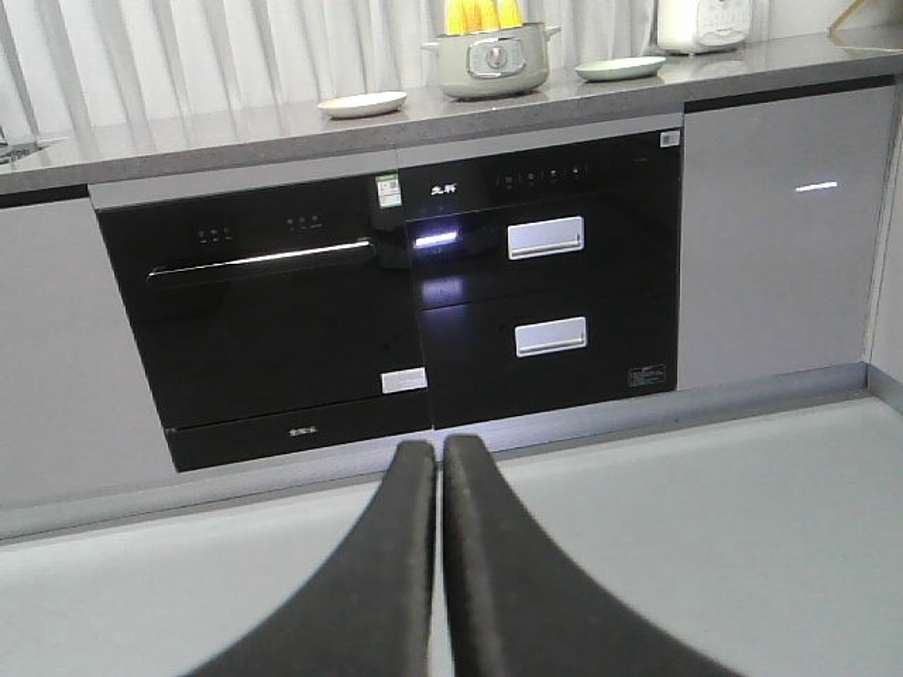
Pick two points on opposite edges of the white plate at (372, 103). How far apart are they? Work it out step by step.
Physical span ≈ 16.9 cm
Endpoints: (322, 110), (403, 100)
Apparent span = √((403 − 322)² + (110 − 100)²) = 82 px
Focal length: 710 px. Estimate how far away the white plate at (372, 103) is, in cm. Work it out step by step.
Distance from the camera = focal length × physical span ÷ apparent span = 710 × 16.9 ÷ 82 = 146.3 cm
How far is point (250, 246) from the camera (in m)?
1.418
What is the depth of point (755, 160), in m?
1.473
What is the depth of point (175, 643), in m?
1.286
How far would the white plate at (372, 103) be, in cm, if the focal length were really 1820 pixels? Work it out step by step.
Distance from the camera = focal length × physical span ÷ apparent span = 1820 × 16.9 ÷ 82 = 375.1 cm
